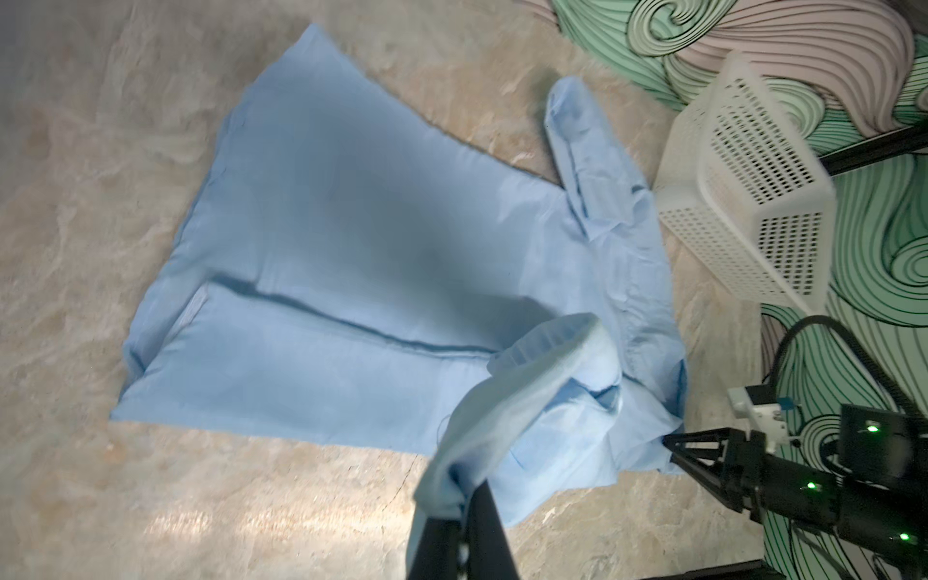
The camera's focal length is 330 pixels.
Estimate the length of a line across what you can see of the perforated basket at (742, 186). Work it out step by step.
Real span ≈ 37.0 cm
Edge pixels: (681, 112), (826, 291)
Apparent span = √((826 - 681)² + (291 - 112)²) = 230 px
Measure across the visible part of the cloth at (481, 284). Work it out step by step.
Real span ≈ 62.9 cm
Edge pixels: (191, 208), (679, 337)
Apparent span = √((679 - 191)² + (337 - 208)²) = 505 px
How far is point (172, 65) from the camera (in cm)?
28.2
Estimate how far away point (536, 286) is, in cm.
41.6
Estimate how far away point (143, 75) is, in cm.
27.3
